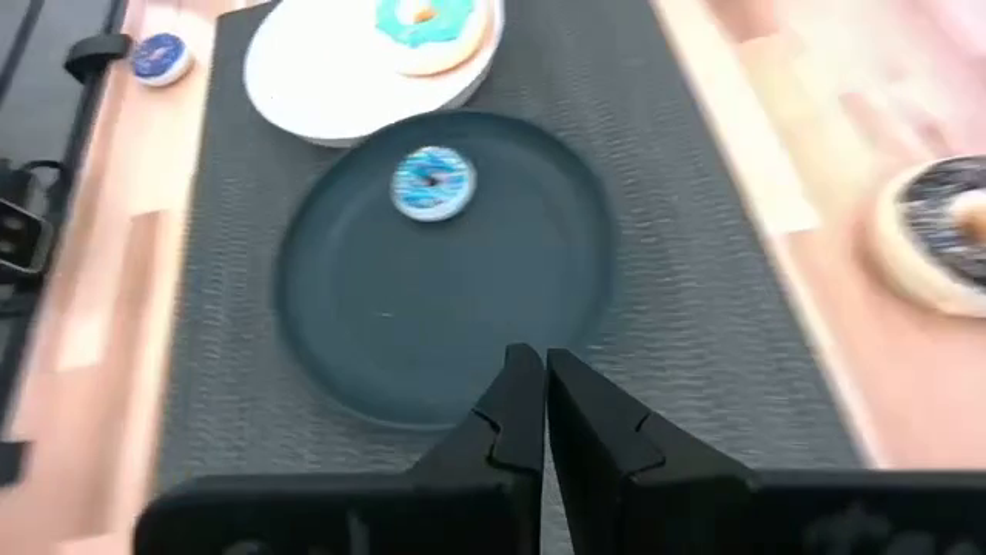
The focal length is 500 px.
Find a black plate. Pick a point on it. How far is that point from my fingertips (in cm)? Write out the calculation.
Where the fingertips would meet: at (544, 366), depth ≈ 10.9 cm
Black plate: at (409, 295), depth ≈ 28.8 cm
Ahead = object depth - fingertip depth = 28.8 - 10.9 = 17.9 cm
Right of the fingertips ≈ -6.0 cm
Down from the fingertips ≈ -1.1 cm
Total distance = √(ahead² + right² + down²) = √(17.9² + (-6.0)² + (-1.1)²) = 18.9 cm
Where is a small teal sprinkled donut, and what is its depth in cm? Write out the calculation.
Location: (433, 184)
Edge pixels: (392, 184), (475, 184)
Size in pixels = 475 - 392 = 83 px
True size ≈ 5.1 cm
Depth = focal length · true size / size in pixels = 500 · 5.1 / 83 = 30.7 cm
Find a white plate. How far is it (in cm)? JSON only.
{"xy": [330, 91], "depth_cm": 37.5}
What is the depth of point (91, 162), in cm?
39.3
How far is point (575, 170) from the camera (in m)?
0.290
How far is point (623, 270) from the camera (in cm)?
28.2
